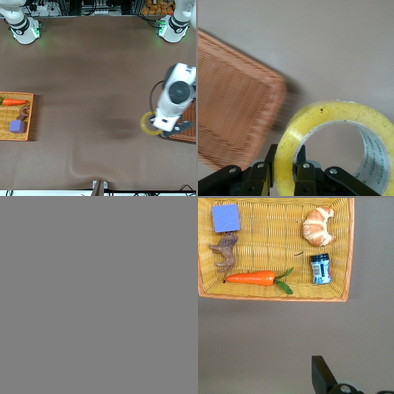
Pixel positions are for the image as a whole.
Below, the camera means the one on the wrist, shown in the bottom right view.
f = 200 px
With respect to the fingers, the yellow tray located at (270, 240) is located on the right.
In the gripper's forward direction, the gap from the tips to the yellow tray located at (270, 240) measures 16.3 inches.
